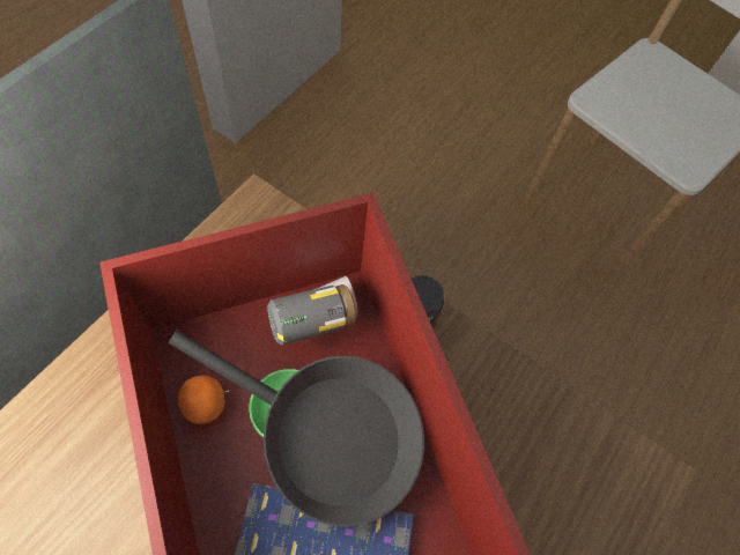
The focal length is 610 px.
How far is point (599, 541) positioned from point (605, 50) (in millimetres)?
2154

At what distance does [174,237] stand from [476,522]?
2.931 feet

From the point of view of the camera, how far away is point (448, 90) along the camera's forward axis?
2.333 meters

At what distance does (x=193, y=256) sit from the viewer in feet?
2.873

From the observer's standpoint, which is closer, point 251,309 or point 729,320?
point 251,309

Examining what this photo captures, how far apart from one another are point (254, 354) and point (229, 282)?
130 mm

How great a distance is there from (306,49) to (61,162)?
1.401 meters

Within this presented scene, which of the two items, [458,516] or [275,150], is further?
[275,150]

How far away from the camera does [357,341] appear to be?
103.8 centimetres

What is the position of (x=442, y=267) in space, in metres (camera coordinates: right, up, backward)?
(0.233, 0.032, -1.967)

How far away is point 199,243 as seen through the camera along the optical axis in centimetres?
85.9

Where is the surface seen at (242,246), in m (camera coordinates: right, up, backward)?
(-0.188, 0.045, -0.899)

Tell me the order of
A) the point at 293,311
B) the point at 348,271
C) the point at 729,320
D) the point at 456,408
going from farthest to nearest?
the point at 729,320
the point at 348,271
the point at 293,311
the point at 456,408

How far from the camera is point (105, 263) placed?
0.835m

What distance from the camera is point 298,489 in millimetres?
880

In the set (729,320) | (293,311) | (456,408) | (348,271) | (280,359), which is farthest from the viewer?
(729,320)

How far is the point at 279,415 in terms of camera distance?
2.938 ft

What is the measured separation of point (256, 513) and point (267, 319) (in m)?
0.316

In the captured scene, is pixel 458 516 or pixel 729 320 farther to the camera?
pixel 729 320

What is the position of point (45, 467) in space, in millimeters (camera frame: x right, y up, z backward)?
(-487, -285, -914)

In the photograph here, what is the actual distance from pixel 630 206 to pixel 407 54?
1.028 m

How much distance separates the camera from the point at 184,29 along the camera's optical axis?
239.4 cm

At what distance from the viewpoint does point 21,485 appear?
90.1 cm
